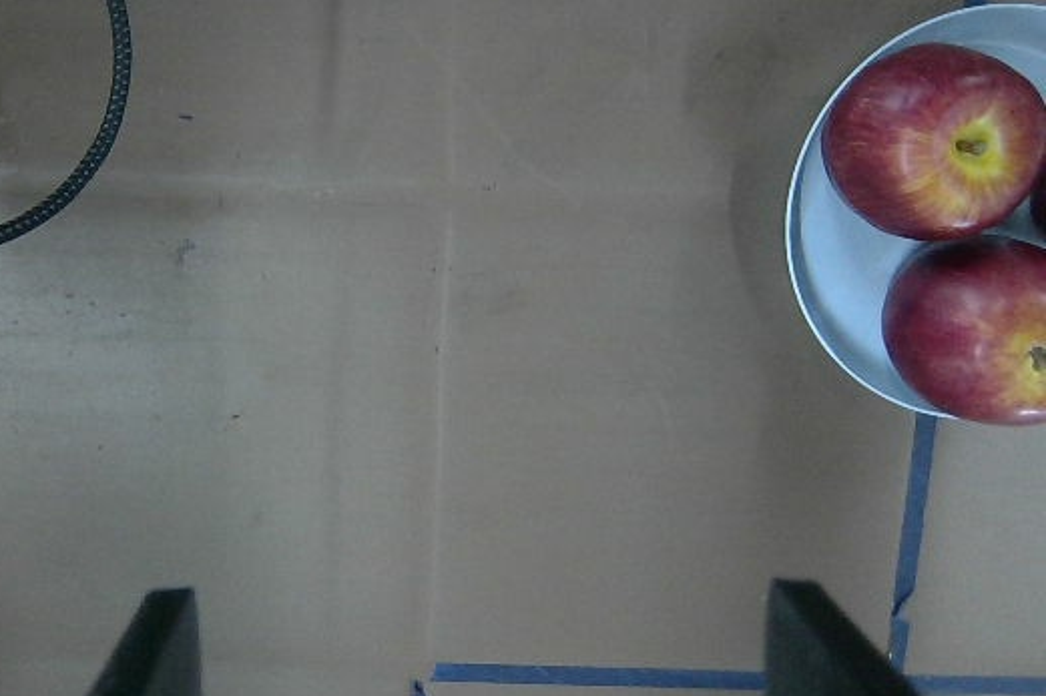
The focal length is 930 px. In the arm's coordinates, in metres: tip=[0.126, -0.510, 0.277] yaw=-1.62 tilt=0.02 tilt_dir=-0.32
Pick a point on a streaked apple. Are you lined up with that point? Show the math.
Streaked apple: pixel (936, 131)
Spot straight below the gripper: (435, 344)
Gap right in the picture ≈ 0.190 m
Gap up in the picture ≈ 0.088 m
Picture right, in the arm's axes = (cos(yaw), sin(yaw)) = (cos(-1.62), sin(-1.62)) = (-0.049, -0.999)
Picture up, in the arm's axes = (-sin(yaw), cos(yaw)) = (0.999, -0.049)
Move = gap right · picture right + gap up · picture up = 0.190 · (-0.049, -0.999) + 0.088 · (0.999, -0.049) = (0.079, -0.194) m
Goal = tip + move = (0.126, -0.510) + (0.079, -0.194) = (0.205, -0.704) m
Length of the move = √(0.079² + (-0.194)²) = 0.209 m
Lined up (within 0.02 m)? 0.209 ≥ 0.02, so no
